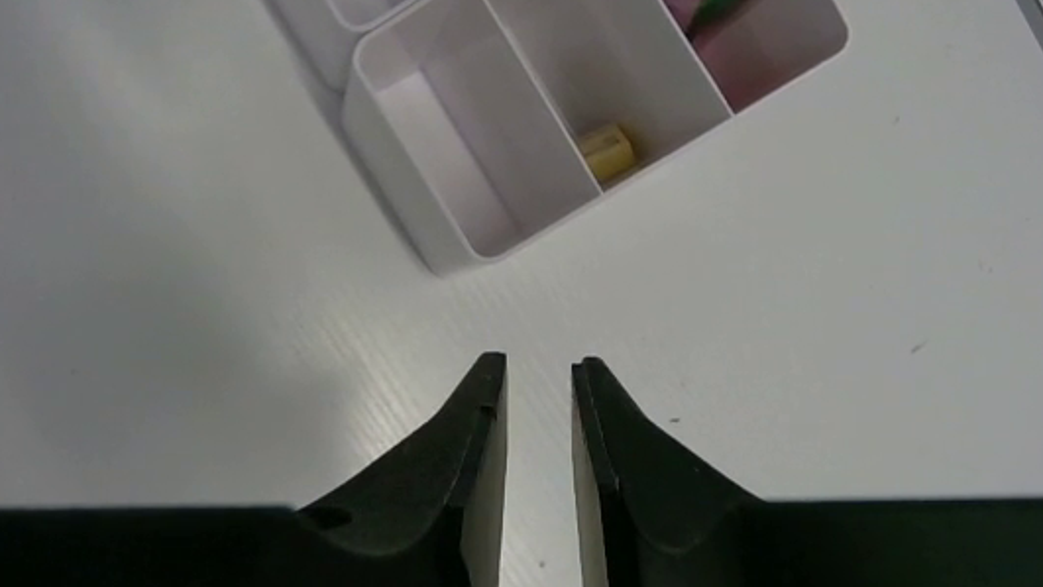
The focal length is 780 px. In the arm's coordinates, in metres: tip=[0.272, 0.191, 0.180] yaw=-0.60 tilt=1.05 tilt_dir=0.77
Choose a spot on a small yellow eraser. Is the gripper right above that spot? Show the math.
Small yellow eraser: pixel (605, 150)
Where the gripper would land: (389, 380)
Offset right in the picture: about 0.080 m
Offset up in the picture: about 0.095 m
Picture right, in the arm's axes = (cos(yaw), sin(yaw)) = (cos(-0.60), sin(-0.60)) = (0.825, -0.565)
Picture up, in the arm's axes = (-sin(yaw), cos(yaw)) = (0.565, 0.825)
Move = offset right * picture right + offset up * picture up = 0.080 * (0.825, -0.565) + 0.095 * (0.565, 0.825) = (0.120, 0.033) m
Target = tip + move = (0.272, 0.191) + (0.120, 0.033) = (0.392, 0.224) m
Distance to move = sqrt(0.120^2 + 0.033^2) = 0.124 m
Lined up (within 0.02 m)? 0.124 >= 0.02, so no
